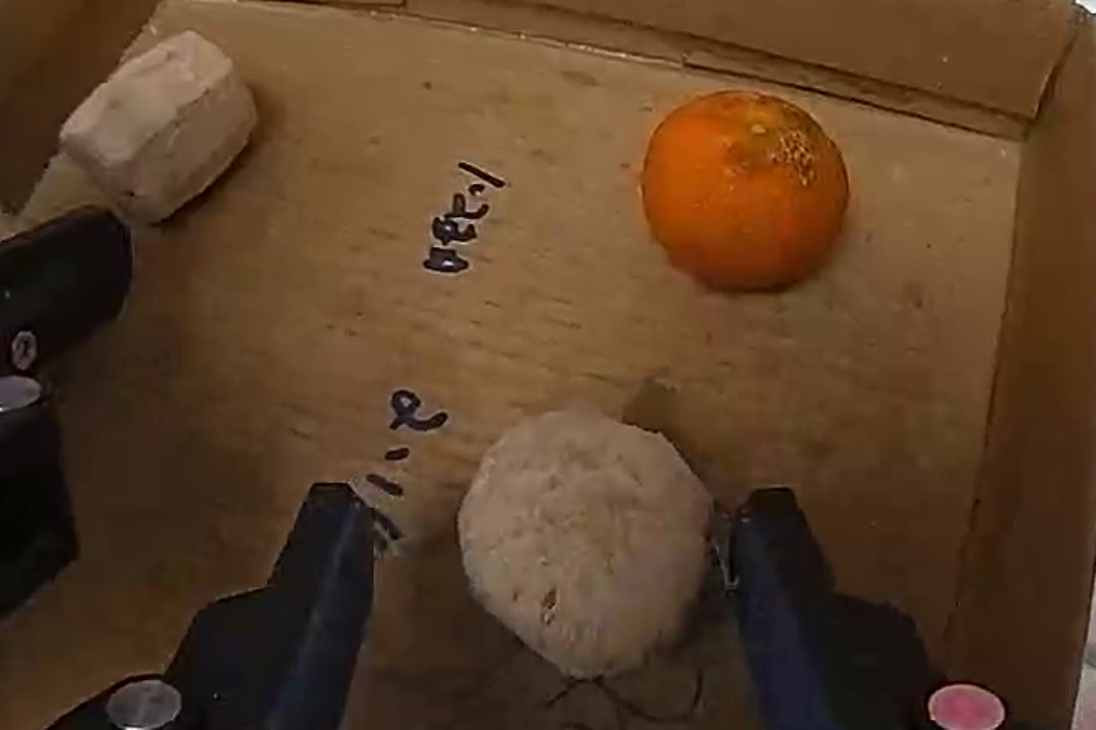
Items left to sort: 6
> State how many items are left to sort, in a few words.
6 items
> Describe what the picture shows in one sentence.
Dark gripper fingers reach over a wooden surface with black pen marks, where a round whitish lump sits between two of the fingers, with an orange fruit and a pale block-like chunk farther back.
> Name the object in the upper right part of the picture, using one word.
Orange
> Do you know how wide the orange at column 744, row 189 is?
roughly 1.3 inches
